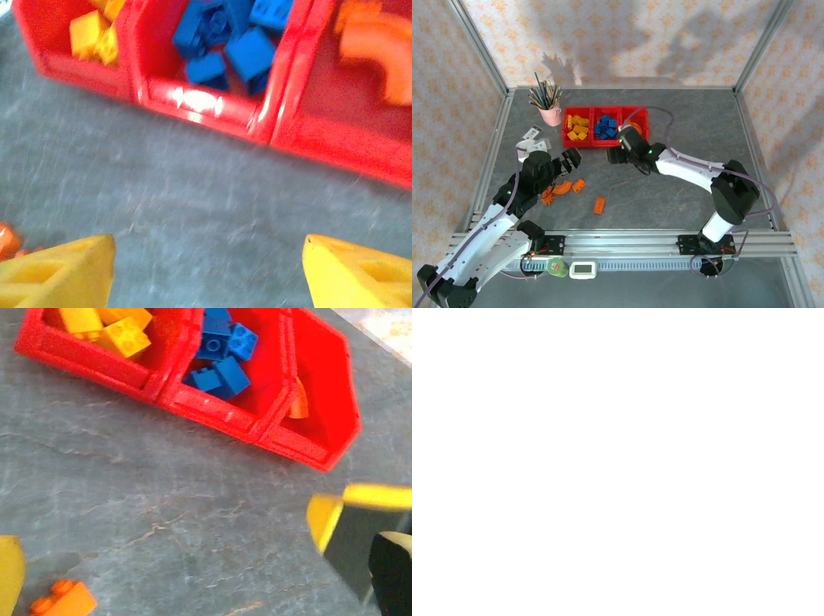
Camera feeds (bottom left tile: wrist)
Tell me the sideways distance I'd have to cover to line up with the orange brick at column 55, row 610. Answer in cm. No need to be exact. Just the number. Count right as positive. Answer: -9
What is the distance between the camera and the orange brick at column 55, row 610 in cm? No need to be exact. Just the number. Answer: 22
